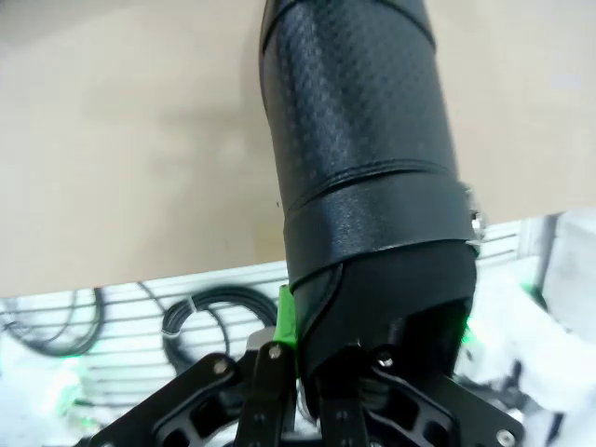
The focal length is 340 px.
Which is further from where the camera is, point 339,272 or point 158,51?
point 158,51

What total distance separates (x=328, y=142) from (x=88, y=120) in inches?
9.18

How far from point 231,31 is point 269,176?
0.407 feet

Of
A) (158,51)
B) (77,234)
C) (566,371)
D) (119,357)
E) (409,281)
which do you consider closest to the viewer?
(409,281)

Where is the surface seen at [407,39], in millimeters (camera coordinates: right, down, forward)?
(40, -72, 107)

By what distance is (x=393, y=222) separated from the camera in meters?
0.093

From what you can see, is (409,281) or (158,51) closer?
(409,281)

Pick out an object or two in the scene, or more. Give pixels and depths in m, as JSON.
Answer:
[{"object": "held shoe", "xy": [363, 158], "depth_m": 0.099}]

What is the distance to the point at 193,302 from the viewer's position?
16.91 inches

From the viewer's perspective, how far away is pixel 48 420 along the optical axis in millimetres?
358

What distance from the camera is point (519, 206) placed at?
323mm

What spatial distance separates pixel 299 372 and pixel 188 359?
1.413 ft

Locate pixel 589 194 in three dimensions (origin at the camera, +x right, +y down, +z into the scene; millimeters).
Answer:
(403, -54, 339)

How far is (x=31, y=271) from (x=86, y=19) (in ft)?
0.794

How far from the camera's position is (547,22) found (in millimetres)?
257

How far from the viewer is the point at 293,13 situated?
110 millimetres

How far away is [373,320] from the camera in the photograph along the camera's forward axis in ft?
0.299

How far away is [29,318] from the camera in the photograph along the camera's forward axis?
409 millimetres
